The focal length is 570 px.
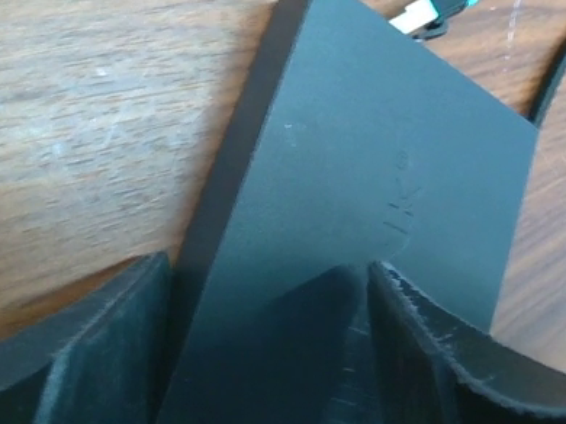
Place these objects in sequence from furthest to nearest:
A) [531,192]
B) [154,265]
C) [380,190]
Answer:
[531,192]
[380,190]
[154,265]

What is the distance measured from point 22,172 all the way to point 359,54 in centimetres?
9.3

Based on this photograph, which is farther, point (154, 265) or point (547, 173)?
point (547, 173)

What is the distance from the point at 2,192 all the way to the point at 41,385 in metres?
0.074

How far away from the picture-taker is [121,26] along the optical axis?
147 millimetres

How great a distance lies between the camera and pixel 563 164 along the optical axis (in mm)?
241

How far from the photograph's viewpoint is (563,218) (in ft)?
0.793

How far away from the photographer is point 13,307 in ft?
0.450

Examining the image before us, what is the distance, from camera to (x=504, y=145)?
0.604ft

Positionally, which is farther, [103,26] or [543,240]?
[543,240]

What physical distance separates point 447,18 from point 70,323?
166 millimetres

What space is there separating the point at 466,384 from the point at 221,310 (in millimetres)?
76

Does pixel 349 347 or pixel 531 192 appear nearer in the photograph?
pixel 349 347

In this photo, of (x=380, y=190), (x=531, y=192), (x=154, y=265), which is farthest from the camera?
(x=531, y=192)

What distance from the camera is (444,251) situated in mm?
171

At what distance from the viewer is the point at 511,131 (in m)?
0.186

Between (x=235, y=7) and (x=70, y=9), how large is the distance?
0.046m

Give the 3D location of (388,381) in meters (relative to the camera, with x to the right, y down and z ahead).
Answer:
(0.022, 0.036, 0.122)

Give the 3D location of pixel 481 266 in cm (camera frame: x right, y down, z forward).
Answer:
(6.3, 1.7, 17.9)

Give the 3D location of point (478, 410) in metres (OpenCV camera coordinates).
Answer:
(0.022, 0.023, 0.065)

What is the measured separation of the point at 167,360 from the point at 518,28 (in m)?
0.189

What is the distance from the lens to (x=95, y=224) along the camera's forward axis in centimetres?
14.6

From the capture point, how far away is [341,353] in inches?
6.04
